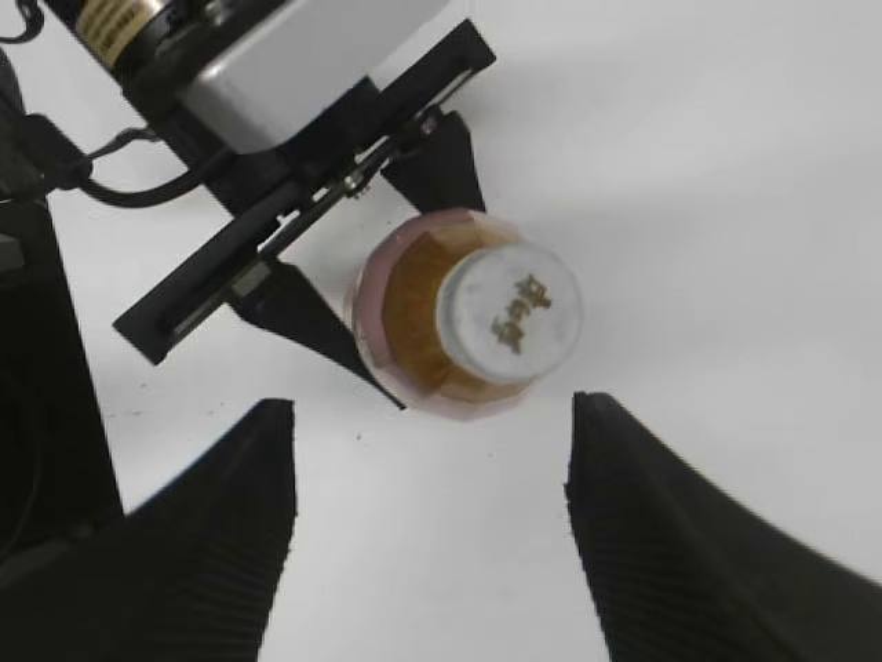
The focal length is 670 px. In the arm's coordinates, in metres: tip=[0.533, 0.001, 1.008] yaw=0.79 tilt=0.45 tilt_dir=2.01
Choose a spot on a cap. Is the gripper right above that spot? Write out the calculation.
Cap: pixel (510, 312)
Where the gripper would land: (394, 397)
Gap right in the picture ≈ 0.018 m
Gap up in the picture ≈ 0.024 m
Picture right, in the arm's axes = (cos(yaw), sin(yaw)) = (cos(0.79), sin(0.79)) = (0.704, 0.710)
Picture up, in the arm's axes = (-sin(yaw), cos(yaw)) = (-0.710, 0.704)
Move = gap right * picture right + gap up * picture up = 0.018 * (0.704, 0.710) + 0.024 * (-0.710, 0.704) = (-0.004, 0.030) m
Target = tip + move = (0.533, 0.001) + (-0.004, 0.030) = (0.529, 0.031) m
Distance to move = sqrt((-0.004)^2 + 0.030^2) = 0.030 m
Lined up (within 0.02 m)? 0.030 >= 0.02, so no
